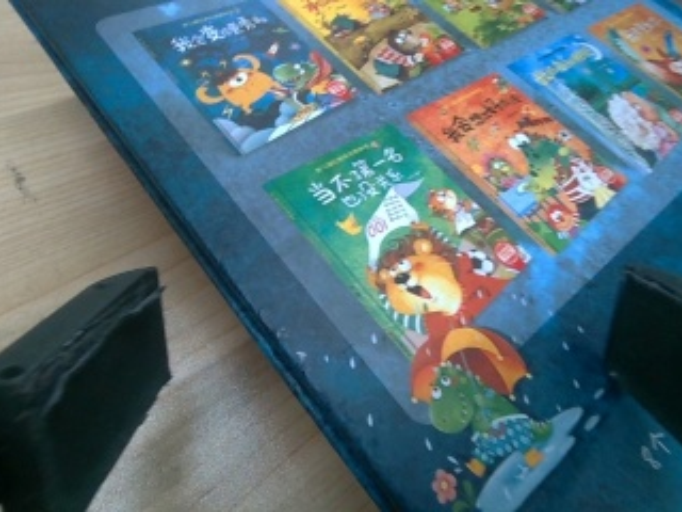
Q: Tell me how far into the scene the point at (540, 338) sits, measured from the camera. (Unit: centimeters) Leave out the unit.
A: 9.5
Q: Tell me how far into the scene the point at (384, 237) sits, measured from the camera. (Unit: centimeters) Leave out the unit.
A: 10.2
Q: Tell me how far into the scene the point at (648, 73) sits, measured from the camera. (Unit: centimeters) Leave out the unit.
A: 15.5
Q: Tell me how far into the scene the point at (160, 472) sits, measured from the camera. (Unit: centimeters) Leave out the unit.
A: 10.9
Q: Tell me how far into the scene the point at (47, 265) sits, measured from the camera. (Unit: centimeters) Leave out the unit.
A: 12.9
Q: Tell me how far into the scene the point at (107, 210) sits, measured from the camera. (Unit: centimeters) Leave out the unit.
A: 14.2
